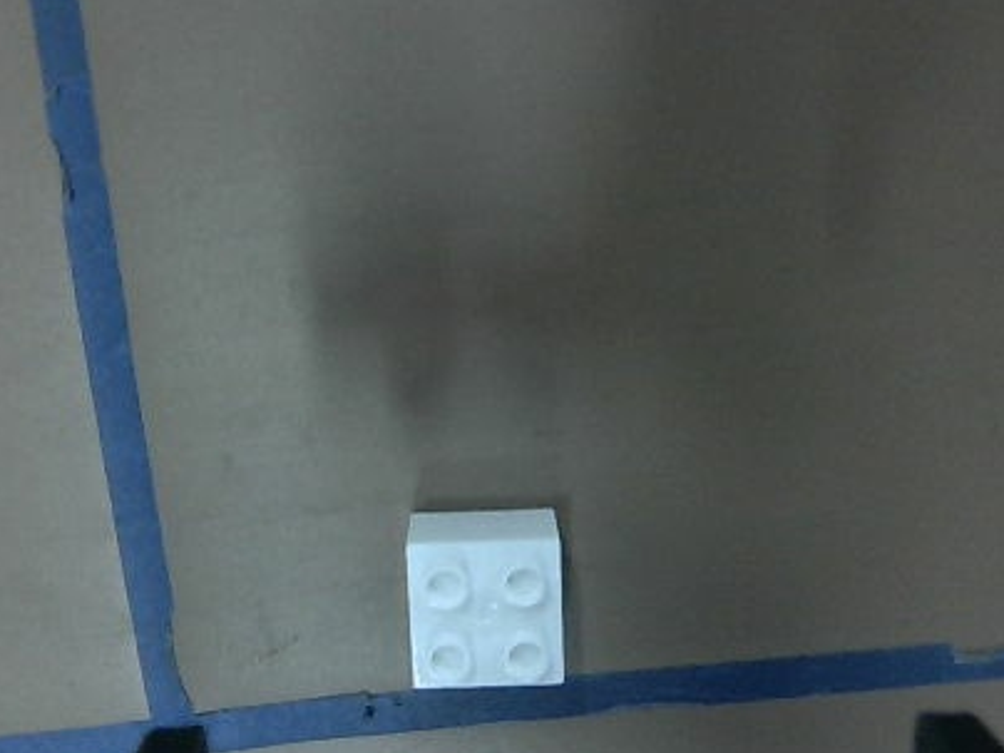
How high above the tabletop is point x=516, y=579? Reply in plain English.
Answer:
Its height is 1.5 centimetres.
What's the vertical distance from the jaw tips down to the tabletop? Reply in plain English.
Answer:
The tips are 6.8 centimetres up.
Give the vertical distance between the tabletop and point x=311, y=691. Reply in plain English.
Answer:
Its height is 0.0 centimetres.
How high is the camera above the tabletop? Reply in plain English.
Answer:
It's 21.5 centimetres up.
